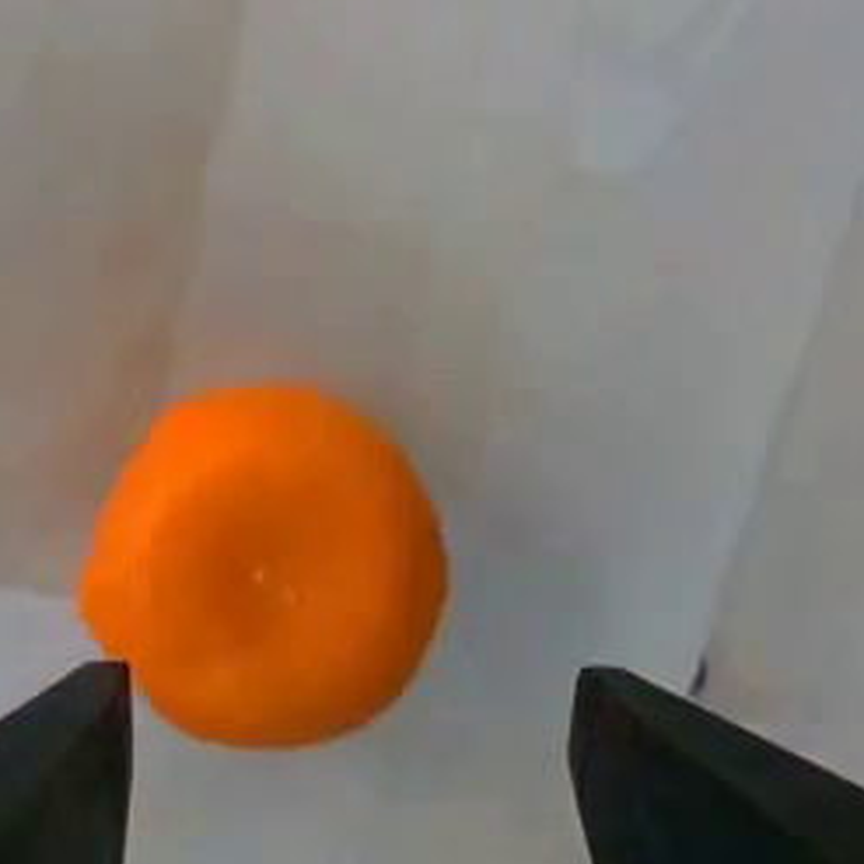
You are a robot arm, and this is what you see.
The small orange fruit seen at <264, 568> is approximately 4 centimetres in width.
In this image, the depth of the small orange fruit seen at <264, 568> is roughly 13 centimetres.
